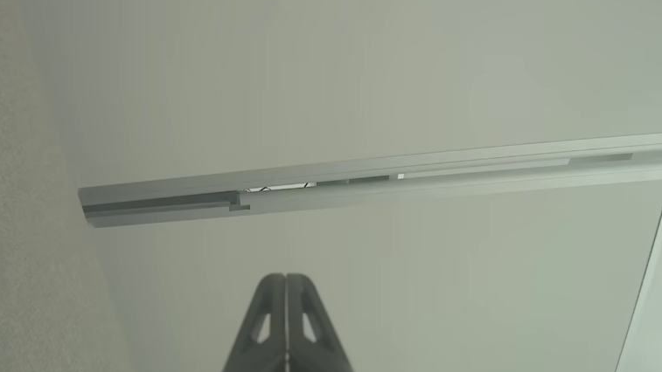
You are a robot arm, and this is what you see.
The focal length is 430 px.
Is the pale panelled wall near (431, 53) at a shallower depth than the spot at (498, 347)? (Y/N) Y
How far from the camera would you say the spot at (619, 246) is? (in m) Approximately 0.877 meters.
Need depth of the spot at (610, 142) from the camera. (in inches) I'd say 31.4 inches.
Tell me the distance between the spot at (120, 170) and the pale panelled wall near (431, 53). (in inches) They're about 19.7 inches apart.
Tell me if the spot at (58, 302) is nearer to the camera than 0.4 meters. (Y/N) Y
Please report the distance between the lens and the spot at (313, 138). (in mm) The camera is 692 millimeters from the spot at (313, 138).
